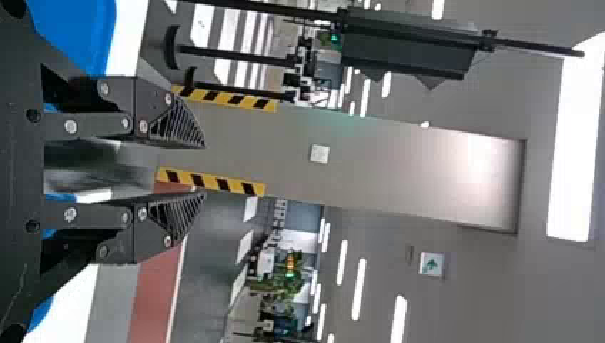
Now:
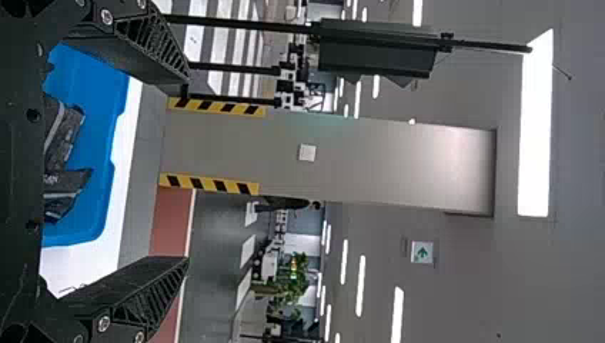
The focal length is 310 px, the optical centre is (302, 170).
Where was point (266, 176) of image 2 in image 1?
[273, 177]
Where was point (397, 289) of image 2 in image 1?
[399, 298]
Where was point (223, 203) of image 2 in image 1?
[223, 198]
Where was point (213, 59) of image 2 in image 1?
[221, 46]
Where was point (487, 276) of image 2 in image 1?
[505, 297]
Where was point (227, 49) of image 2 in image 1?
[236, 36]
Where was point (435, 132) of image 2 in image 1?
[459, 139]
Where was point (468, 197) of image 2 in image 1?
[490, 212]
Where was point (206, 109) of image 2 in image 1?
[212, 100]
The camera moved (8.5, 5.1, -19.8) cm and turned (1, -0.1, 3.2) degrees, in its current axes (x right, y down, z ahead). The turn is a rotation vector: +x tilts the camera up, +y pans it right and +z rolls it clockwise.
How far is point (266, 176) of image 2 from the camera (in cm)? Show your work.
In image 1: (273, 177)
Lens distortion: small
Without the rotation = (273, 177) rotated by (-1, 0.1, -3.2) degrees = (274, 184)
Disparity in x = 274 - 266 = 8 px, too small to triangulate
Depth by eye: about 245.0 cm
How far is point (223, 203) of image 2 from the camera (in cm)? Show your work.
In image 1: (223, 198)
Lens distortion: small
Without the rotation = (223, 198) rotated by (-1, 0.1, -3.2) degrees = (225, 208)
Disparity in y = 208 - 203 = 5 px, too small to triangulate
Depth by eye: about 474.1 cm
